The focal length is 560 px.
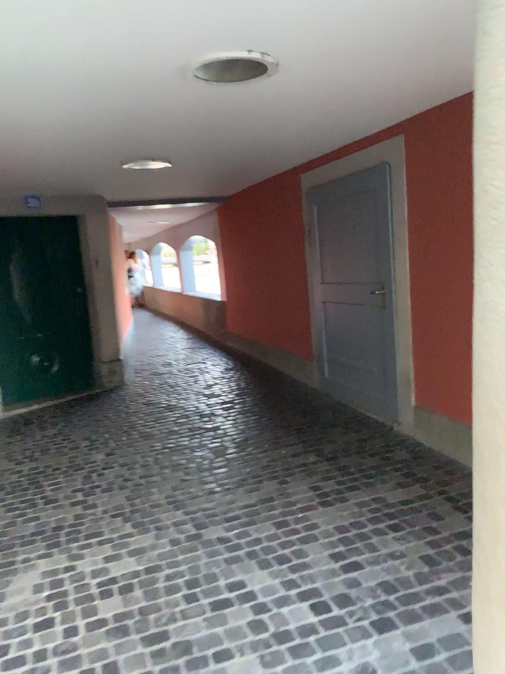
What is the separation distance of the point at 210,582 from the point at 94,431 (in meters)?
2.41

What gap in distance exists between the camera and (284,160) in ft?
15.5

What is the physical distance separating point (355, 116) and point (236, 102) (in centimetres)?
88

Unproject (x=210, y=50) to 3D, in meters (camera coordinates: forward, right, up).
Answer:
(2.08, -0.15, 1.04)

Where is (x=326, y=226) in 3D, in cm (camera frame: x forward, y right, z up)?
(484, 65, 89)

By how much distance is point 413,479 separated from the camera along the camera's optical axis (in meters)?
3.26

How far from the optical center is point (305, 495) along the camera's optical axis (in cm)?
318

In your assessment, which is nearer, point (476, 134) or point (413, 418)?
point (476, 134)

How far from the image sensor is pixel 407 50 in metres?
2.29

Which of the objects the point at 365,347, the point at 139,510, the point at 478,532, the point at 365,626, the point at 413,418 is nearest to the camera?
the point at 478,532

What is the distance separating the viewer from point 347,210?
445 centimetres

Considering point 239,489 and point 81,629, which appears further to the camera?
point 239,489

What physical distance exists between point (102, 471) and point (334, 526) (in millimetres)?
1696

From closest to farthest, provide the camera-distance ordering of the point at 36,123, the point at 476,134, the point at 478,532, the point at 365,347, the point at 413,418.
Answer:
the point at 476,134 < the point at 478,532 < the point at 36,123 < the point at 413,418 < the point at 365,347

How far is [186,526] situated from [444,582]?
1296 mm

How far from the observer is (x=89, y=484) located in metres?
3.55

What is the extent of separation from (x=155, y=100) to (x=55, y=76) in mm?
533

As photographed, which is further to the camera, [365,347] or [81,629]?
[365,347]

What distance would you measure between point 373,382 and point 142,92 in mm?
2810

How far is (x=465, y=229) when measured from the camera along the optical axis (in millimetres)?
3160

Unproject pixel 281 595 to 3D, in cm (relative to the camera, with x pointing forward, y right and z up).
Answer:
(230, 12, -109)

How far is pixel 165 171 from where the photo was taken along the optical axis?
15.2 feet

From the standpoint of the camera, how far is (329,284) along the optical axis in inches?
194
